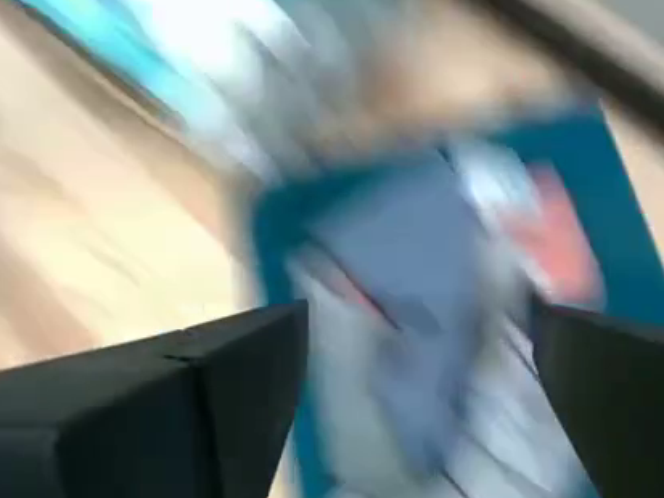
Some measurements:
**Question:** Let me know the depth of the point at [465, 4]. Answer in a sentence.
**Answer:** The point at [465, 4] is at a depth of 31.6 cm.

**Question:** Could you estimate how far the point at [402, 126] is from the camera? Answer in a sentence.
**Answer:** As far as I can tell, the point at [402, 126] is 31.0 cm from the camera.

**Question:** Is the point at [180, 74] nearer the camera than the point at [631, 84], or is it the reverse? Answer in a sentence.
**Answer:** For the point at [180, 74] versus the point at [631, 84], closer to the camera is the point at [180, 74].

**Question:** From the point at [359, 57], how far is the point at [286, 206]? Answer in a sentence.
**Answer:** The estimated distance from the point at [286, 206] to the point at [359, 57] is 10.5 cm.

**Question:** Distance from the point at [465, 4] to the point at [402, 126]? Answer in a sentence.
**Answer:** distance from the point at [402, 126] to the point at [465, 4] is roughly 9.0 cm

**Question:** How far into the scene is the point at [286, 206], counting from the camera? Answer in a sentence.
**Answer:** As far as I can tell, the point at [286, 206] is 28.8 cm from the camera.

